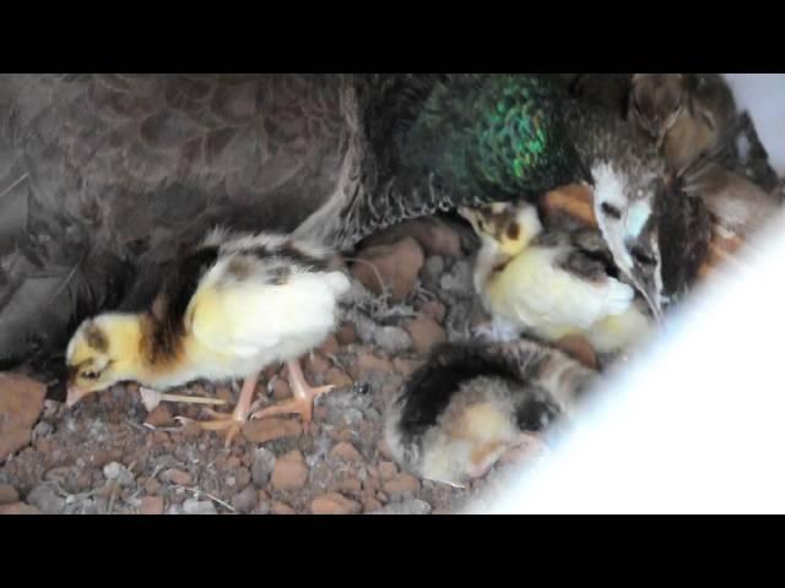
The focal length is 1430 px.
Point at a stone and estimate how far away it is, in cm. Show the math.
Location: (390, 267)
Edges: (355, 277), (423, 259)
Size in the image = √((423 - 355)² + (277 - 259)²) = 70 px
Physical size ≈ 3.5 cm
Distance = focal length × physical size / size in the image = 1430 × 3.5 / 70 = 71.5 cm
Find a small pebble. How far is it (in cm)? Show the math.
Location: (405, 507)
Edges: (371, 512), (429, 506)
Size in the image = √((429 - 371)² + (512 - 506)²) = 58 px
Physical size ≈ 2.6 cm
Distance = focal length × physical size / size in the image = 1430 × 2.6 / 58 = 64.1 cm
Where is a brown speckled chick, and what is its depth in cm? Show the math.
Location: (478, 406)
Edges: (390, 445), (577, 361)
Size in the image = √((577 - 390)² + (445 - 361)²) = 205 px
Physical size ≈ 9.1 cm
Distance = focal length × physical size / size in the image = 1430 × 9.1 / 205 = 63.5 cm
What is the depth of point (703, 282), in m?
0.647
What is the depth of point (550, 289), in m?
0.668
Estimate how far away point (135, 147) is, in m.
0.621
